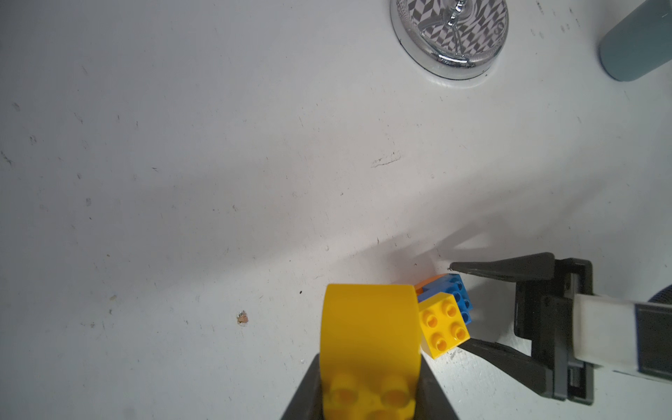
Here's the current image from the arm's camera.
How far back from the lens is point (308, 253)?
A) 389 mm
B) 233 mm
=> B) 233 mm
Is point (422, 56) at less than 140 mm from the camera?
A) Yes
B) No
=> B) No
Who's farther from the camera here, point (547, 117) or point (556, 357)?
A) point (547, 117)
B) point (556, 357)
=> A) point (547, 117)
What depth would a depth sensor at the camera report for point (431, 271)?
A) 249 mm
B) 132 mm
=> A) 249 mm
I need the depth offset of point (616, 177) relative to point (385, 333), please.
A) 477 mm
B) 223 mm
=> B) 223 mm
